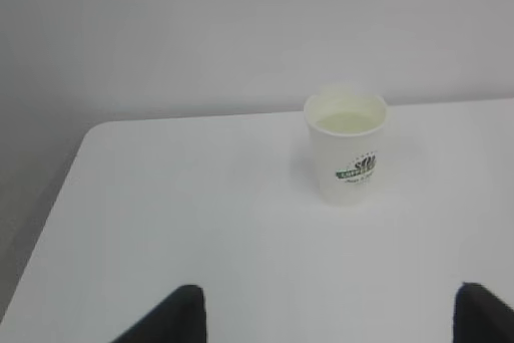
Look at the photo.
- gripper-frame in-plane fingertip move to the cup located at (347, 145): 2.1 centimeters right; 5.6 centimeters down
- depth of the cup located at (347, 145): 47.2 centimeters
